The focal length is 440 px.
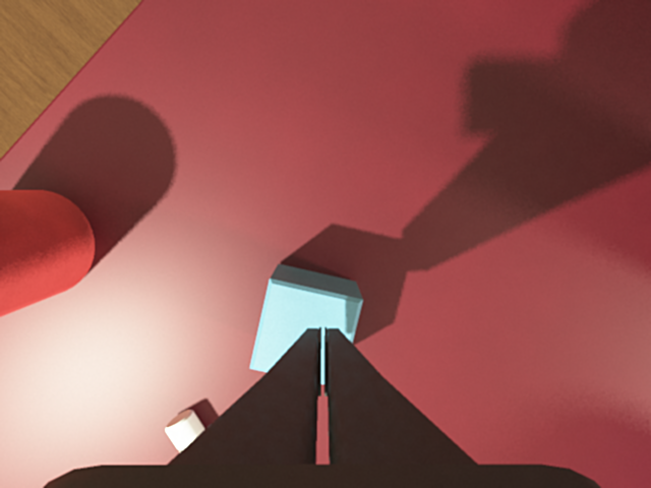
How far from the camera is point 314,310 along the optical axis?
16.9cm

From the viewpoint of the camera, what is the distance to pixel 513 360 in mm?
211

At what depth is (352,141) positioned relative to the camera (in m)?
0.197

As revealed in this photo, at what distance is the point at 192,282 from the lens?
0.670ft

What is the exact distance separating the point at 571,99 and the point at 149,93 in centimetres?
18.6

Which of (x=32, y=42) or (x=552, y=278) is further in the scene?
(x=32, y=42)

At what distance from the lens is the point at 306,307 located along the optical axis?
6.64 inches

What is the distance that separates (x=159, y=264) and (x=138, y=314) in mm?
26

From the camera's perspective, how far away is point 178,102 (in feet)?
0.637

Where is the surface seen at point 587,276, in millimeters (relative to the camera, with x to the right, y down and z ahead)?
(122, 15, 206)

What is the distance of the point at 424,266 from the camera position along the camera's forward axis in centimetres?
20.5

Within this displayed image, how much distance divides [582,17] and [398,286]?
0.142 meters

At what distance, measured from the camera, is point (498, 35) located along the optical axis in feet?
0.632

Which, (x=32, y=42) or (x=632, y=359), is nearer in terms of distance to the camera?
(x=632, y=359)

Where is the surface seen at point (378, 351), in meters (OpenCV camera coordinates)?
(0.025, 0.051, 0.209)

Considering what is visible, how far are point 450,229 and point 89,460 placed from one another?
0.673ft
